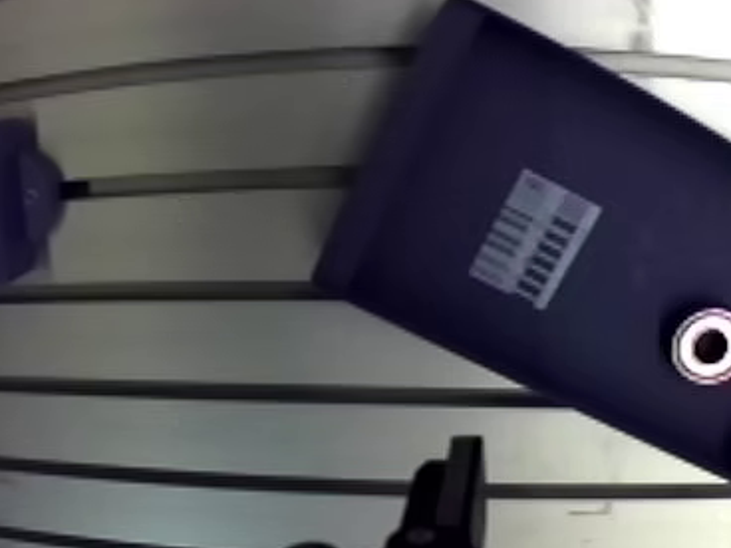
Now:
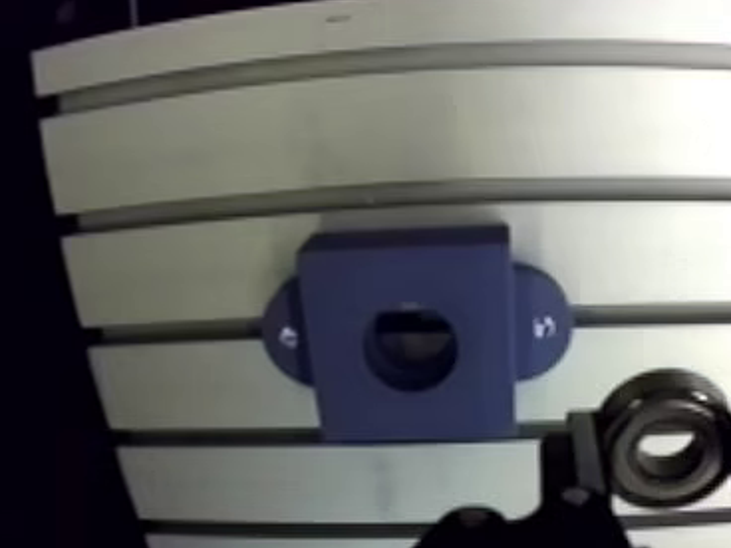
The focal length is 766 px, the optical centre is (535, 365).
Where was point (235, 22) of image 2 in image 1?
out of view
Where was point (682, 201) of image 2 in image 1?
[132, 85]
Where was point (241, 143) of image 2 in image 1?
out of view
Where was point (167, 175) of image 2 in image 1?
out of view
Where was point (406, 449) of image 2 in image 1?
out of view
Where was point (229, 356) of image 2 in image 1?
out of view
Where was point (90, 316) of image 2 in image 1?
out of view
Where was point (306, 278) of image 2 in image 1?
out of view
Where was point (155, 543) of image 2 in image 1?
out of view
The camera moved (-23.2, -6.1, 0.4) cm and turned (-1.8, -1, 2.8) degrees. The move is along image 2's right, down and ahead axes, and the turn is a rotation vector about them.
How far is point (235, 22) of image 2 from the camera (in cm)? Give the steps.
Same point in image 1: out of view, so can't triangulate
Depth by eye: about 24.0 cm
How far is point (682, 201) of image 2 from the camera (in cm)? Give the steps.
Same point in image 1: (132, 85)
Lens distortion: too large to triangulate
Depth by eye: about 27.8 cm
